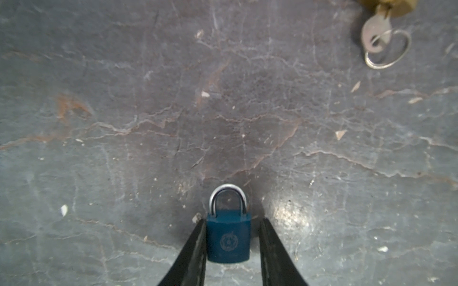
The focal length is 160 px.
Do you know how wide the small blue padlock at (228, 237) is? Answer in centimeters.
roughly 2.4 cm
